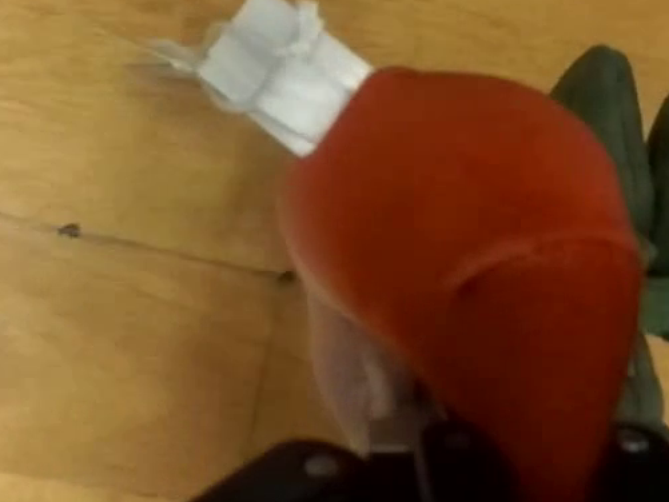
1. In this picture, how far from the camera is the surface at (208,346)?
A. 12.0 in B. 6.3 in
A
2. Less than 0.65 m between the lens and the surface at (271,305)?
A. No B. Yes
B
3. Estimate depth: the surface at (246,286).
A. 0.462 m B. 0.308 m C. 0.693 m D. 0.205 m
B
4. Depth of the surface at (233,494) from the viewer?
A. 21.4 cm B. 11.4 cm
B
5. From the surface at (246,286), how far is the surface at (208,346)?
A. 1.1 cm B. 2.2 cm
B
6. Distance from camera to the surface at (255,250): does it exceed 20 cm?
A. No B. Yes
B
